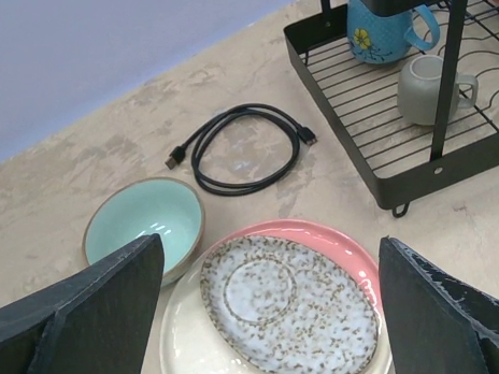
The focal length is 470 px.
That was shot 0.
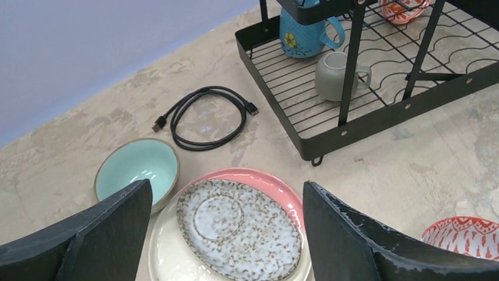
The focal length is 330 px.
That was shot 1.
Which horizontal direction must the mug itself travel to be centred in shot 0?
Left
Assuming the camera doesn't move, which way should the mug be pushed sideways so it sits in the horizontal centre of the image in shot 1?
Left
